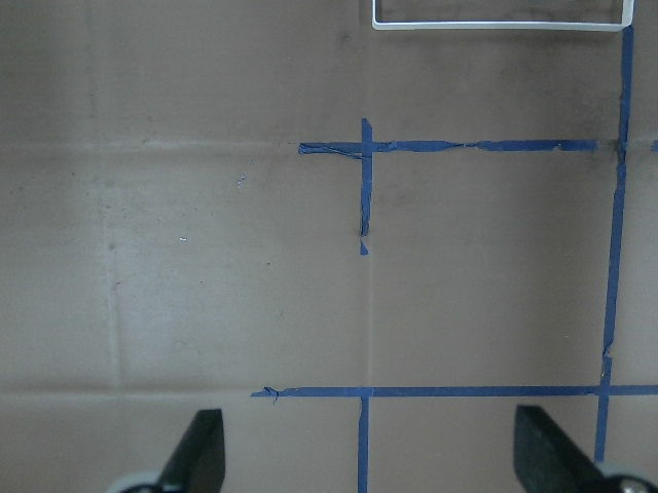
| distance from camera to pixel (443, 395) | 18.8 in |
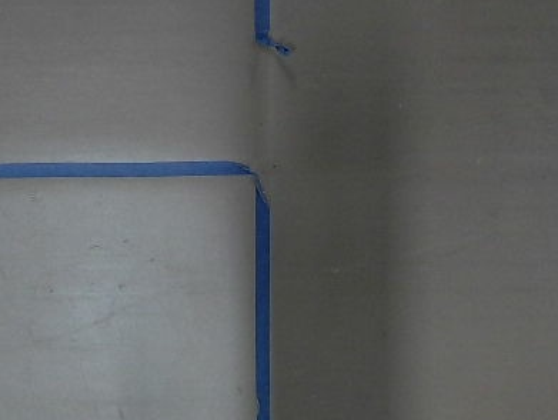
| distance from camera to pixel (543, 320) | 19.3 in |
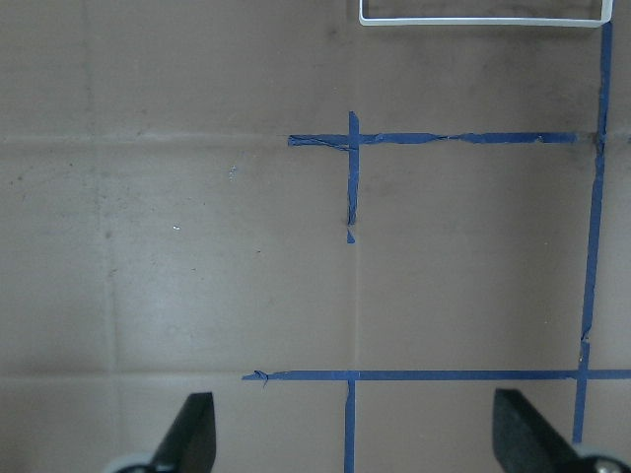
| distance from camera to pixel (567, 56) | 17.0 in |
